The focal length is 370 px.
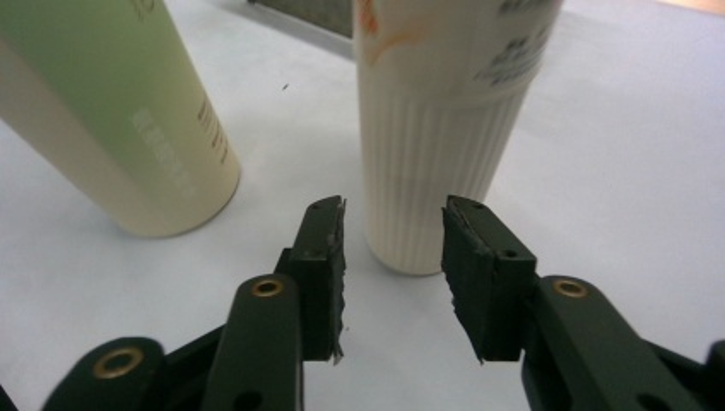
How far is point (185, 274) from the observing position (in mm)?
197

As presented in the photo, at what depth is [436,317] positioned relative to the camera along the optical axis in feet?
0.58

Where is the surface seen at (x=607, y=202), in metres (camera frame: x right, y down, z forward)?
(0.140, -0.001, 0.211)

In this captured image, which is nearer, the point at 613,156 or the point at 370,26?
the point at 370,26

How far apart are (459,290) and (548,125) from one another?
0.20m

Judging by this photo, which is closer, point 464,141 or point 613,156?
point 464,141

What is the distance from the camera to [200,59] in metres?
0.31

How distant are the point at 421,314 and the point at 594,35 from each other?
280 mm

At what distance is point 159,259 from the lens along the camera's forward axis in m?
0.20

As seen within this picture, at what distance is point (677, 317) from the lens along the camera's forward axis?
0.17 meters

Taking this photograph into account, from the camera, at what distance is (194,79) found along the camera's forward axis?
17.3cm

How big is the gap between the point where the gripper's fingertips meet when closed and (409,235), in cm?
5.2

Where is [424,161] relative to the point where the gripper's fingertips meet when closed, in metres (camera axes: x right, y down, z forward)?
(0.013, -0.021, 0.014)

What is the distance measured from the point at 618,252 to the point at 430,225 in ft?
0.38

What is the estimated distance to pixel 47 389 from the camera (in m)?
0.17

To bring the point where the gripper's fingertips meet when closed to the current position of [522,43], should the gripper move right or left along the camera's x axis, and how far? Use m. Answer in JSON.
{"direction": "right", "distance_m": 0.033}

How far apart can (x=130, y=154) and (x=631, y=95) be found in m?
0.31

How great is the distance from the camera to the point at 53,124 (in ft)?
0.45

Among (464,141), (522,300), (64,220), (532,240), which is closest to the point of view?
(522,300)

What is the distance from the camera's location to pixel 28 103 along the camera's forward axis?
12.9 centimetres

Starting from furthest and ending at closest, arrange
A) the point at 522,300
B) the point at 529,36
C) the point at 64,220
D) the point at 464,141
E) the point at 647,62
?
the point at 647,62, the point at 64,220, the point at 464,141, the point at 529,36, the point at 522,300

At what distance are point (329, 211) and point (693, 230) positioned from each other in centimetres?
21.4

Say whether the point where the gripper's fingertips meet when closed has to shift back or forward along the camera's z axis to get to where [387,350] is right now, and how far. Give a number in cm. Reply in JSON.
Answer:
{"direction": "forward", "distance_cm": 5.9}

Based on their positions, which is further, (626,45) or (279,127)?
(626,45)

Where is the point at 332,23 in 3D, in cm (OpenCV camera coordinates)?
(-2.4, -15.1, 30.8)

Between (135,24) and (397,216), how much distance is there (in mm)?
122

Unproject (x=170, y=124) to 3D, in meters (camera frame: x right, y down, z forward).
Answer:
(-0.084, -0.035, 0.162)
